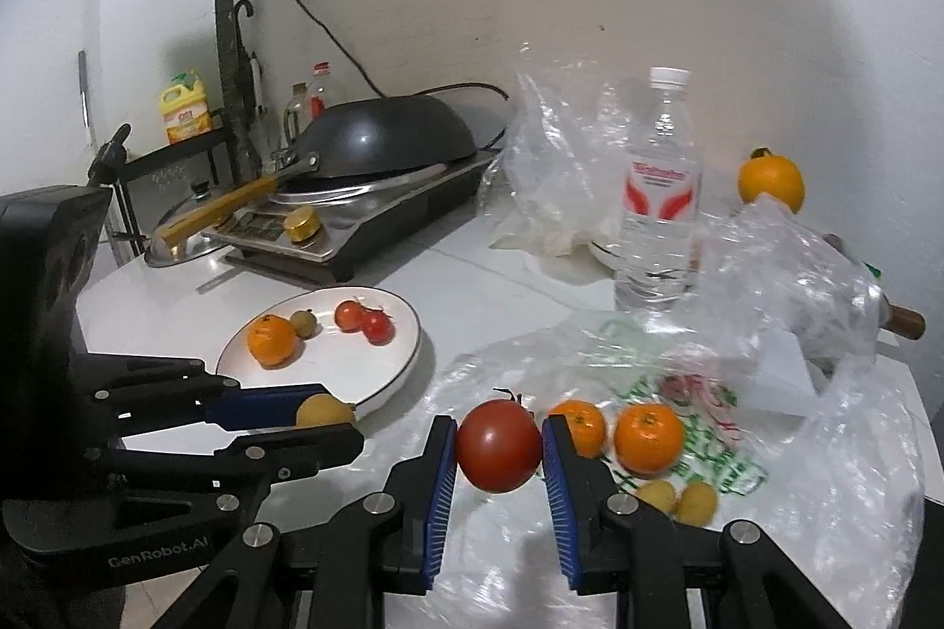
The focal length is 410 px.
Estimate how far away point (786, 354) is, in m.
0.212
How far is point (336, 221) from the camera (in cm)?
40.3
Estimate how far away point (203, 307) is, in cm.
42.3
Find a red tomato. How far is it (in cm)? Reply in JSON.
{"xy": [498, 446], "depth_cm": 11.2}
